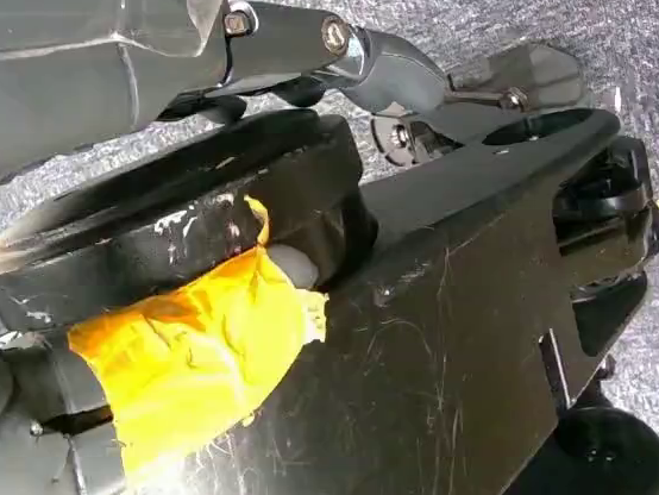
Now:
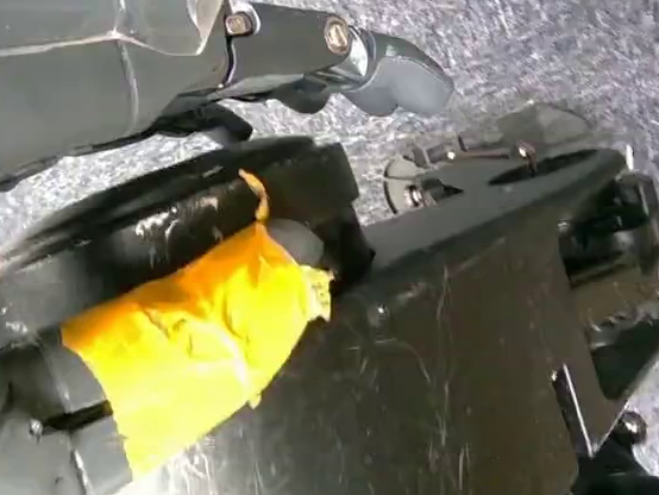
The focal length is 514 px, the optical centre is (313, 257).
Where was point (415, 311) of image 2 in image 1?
[418, 290]
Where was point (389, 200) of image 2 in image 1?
[376, 138]
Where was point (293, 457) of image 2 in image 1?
[306, 431]
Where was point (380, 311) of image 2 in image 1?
[385, 293]
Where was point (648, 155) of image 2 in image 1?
[637, 97]
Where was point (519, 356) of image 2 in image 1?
[510, 324]
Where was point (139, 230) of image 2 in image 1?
[158, 227]
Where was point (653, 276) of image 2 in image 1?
[638, 243]
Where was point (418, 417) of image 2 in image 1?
[418, 387]
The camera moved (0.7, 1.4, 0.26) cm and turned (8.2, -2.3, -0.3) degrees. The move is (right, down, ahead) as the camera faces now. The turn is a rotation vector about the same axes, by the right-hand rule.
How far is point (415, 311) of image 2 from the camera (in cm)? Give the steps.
Match in image 1: (418, 290)
Lens distortion: small
Corrected for the turn = (418, 290) rotated by (-8.2, 2.3, 0.3) degrees = (442, 366)
Disparity in y = 366 - 311 = 55 px
Pixels from centre = 366 - 257 = 109 px
Depth = (focal length * move down - pixels from centre * move ahead) / disparity = (514 * 1.4 - 109 * 0.26) / 55 = (719.6 - 28.34) / 55 = 691.26 / 55 = 12.6 cm
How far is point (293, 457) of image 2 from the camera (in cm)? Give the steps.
Match in image 1: (306, 431)
Lens distortion: small
Corrected for the turn = (306, 431) rotated by (-8.2, 2.3, 0.3) degrees = (326, 518)
Disparity in y = 518 - 457 = 61 px
Pixels from centre = 518 - 257 = 261 px
Depth = (focal length * move down - pixels from centre * move ahead) / disparity = (514 * 1.4 - 261 * 0.26) / 61 = (719.6 - 67.86) / 61 = 651.74 / 61 = 10.7 cm
